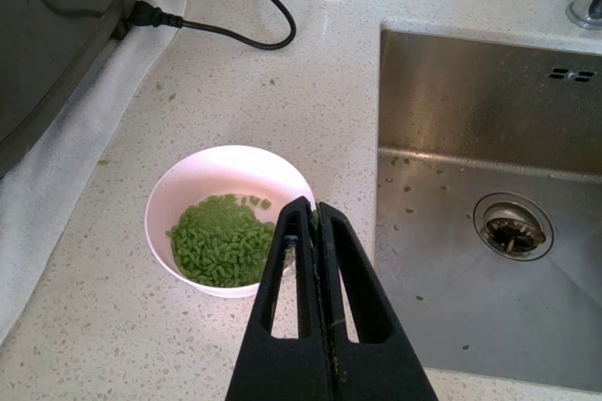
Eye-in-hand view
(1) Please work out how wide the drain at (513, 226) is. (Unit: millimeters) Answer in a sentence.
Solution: The drain at (513, 226) is approximately 104 mm in width.
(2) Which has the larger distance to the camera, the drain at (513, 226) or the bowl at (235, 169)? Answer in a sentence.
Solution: In this photo, of the drain at (513, 226) and the bowl at (235, 169), the more distant one is the drain.
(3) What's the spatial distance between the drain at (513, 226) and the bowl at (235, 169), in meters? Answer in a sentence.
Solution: The vector from the drain at (513, 226) to the bowl at (235, 169) has a length of 0.424 m.
